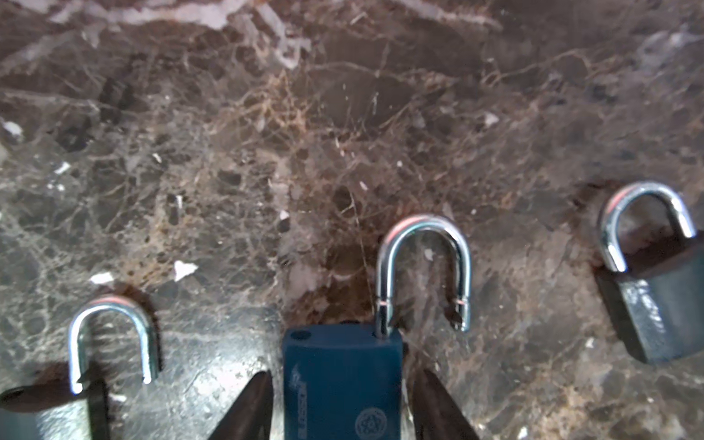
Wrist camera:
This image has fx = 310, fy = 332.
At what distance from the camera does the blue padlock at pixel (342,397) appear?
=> about 93 mm
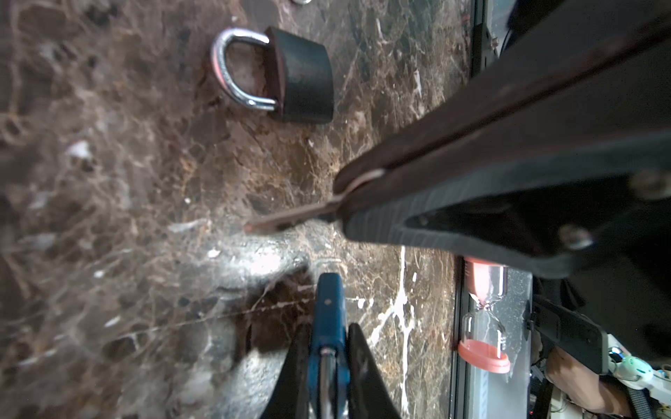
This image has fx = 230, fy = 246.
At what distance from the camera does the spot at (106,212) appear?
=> about 66 mm
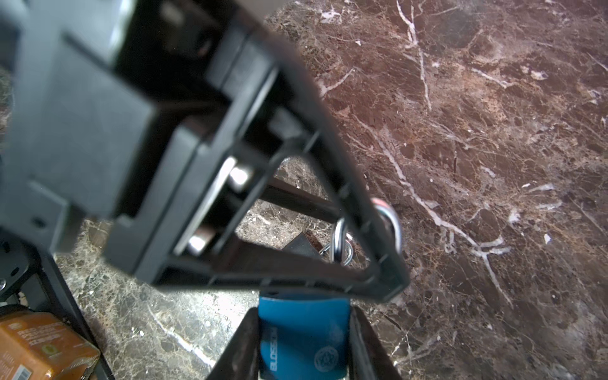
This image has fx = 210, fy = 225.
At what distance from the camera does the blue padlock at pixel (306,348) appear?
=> about 76 mm
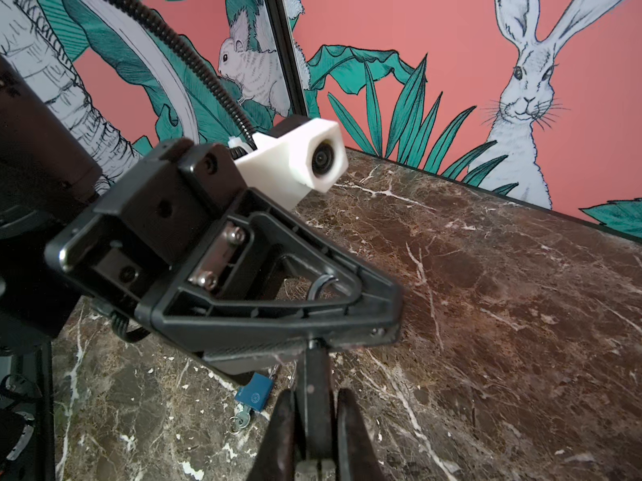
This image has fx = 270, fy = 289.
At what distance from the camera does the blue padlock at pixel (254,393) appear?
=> about 313 mm
